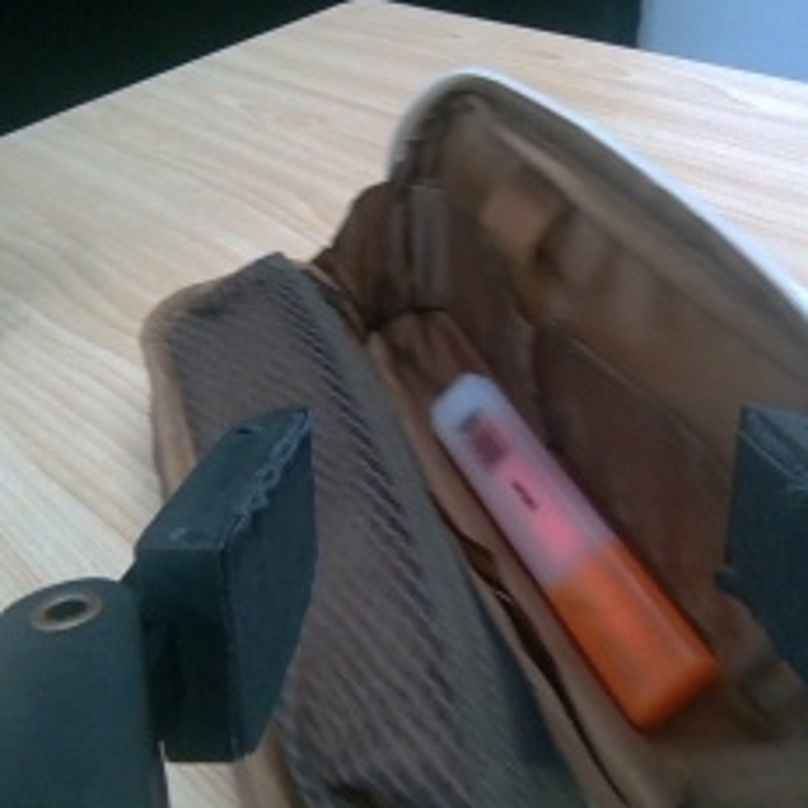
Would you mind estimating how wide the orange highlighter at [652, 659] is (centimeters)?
2

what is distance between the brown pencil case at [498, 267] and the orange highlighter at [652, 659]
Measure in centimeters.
11

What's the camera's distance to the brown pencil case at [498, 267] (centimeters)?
22

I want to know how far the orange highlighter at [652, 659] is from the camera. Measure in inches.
7

